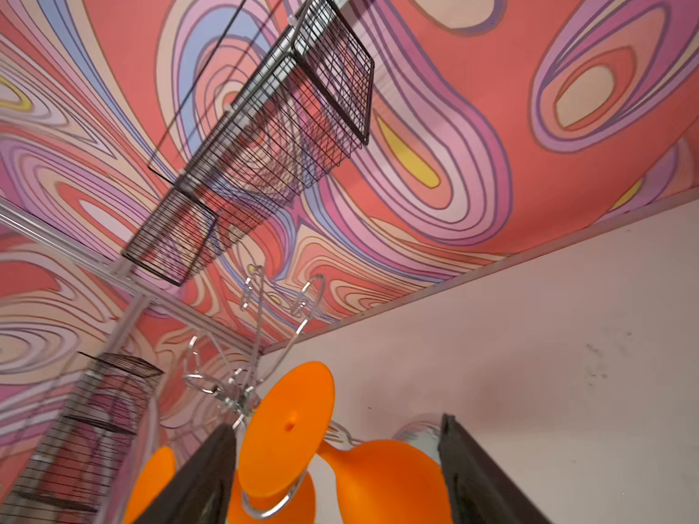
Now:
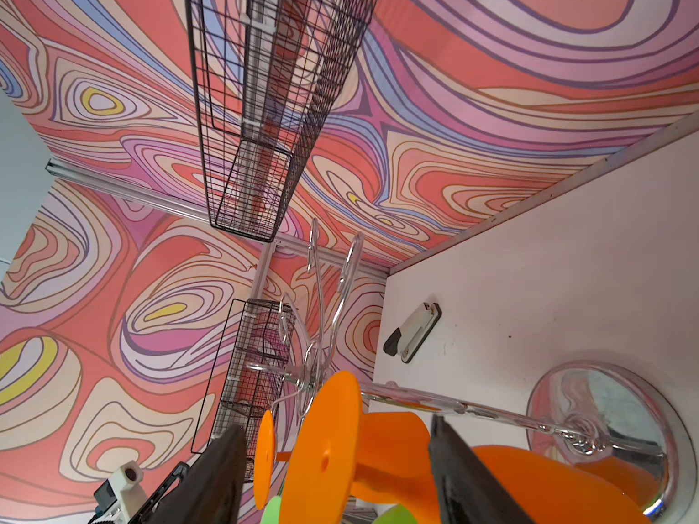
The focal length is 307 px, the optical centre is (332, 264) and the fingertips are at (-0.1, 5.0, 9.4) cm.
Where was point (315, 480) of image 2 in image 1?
[280, 438]
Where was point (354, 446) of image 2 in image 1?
[328, 412]
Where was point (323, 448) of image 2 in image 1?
[287, 417]
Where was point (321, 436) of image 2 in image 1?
[285, 409]
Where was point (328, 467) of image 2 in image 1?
[294, 429]
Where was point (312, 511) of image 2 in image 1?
[280, 461]
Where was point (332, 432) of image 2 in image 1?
[298, 405]
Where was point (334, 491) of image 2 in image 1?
[305, 445]
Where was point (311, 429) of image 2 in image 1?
[272, 407]
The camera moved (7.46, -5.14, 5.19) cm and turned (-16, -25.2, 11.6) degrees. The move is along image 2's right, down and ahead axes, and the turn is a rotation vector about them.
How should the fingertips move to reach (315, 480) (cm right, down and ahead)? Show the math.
In image 1: (280, 438)
Lens distortion: small
With the camera's turn undone = (280, 438) rotated by (16, 25.2, -11.6) degrees = (442, 335)
Parallax in y = 335 − 480 = -145 px
Pixels from centre = 335 − 264 = 71 px
Depth = (focal length × move down − pixels from centre × move ahead) ÷ parallax = (307 × (-5.14) − 71 × 5.19) ÷ (-145) = (-1577.98 − 368.49) ÷ (-145) = -1946.47 ÷ (-145) = 13.4 cm
Right of the camera ≈ -0.7 cm
Down from the camera ≈ 8.8 cm
Offset = (right, down, depth) − fingertips = (-0.7, 8.8, 13.4) − (-0.1, 5.0, 9.4) = (-0.6, 3.8, 4.0) cm
Between the fingers? no
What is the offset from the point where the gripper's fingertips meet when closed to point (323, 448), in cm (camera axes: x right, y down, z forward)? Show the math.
In image 1: (287, 417)
Lens distortion: small
With the camera's turn undone = (287, 417) rotated by (16, 25.2, -11.6) degrees = (445, 317)
Parallax in y = 317 − 448 = -131 px
Pixels from centre = 317 − 264 = 53 px
Depth = (focal length × move down − pixels from centre × move ahead) ÷ parallax = (307 × (-5.14) − 53 × 5.19) ÷ (-131) = (-1577.98 − 275.07) ÷ (-131) = -1853.05 ÷ (-131) = 14.1 cm
Right of the camera ≈ -0.4 cm
Down from the camera ≈ 7.9 cm
Offset = (right, down, depth) − fingertips = (-0.4, 7.9, 14.1) − (-0.1, 5.0, 9.4) = (-0.3, 2.9, 4.7) cm
Between the fingers? no
